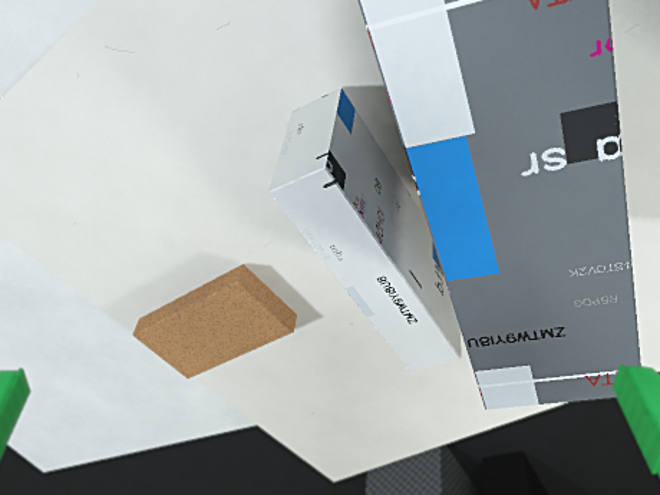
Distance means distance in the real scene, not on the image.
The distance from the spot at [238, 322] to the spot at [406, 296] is 16.0 cm.
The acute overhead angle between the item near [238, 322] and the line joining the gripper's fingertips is 38°.
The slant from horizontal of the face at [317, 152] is 90°.
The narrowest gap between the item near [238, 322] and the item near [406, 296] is 8.9 cm.
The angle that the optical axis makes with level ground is 48°.
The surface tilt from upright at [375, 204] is 0°.
